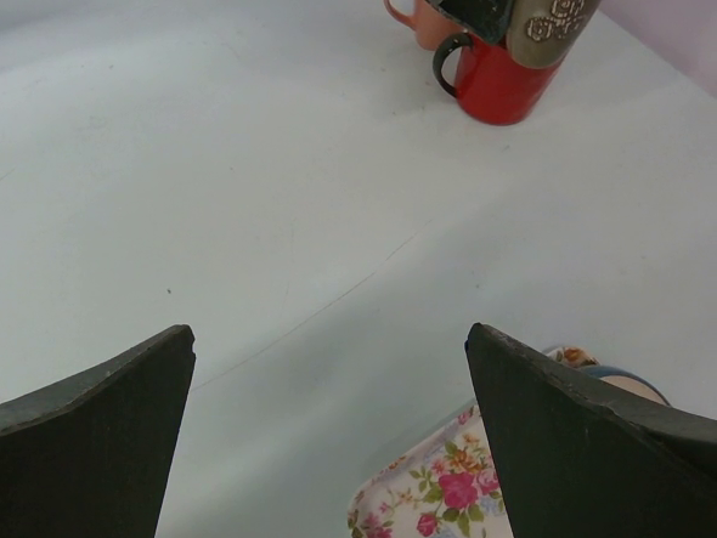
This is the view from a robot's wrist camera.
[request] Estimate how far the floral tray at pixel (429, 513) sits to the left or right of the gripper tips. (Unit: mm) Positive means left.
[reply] -63
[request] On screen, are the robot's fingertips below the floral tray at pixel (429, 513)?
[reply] no
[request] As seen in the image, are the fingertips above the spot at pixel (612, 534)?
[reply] yes
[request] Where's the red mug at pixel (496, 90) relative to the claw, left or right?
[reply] right
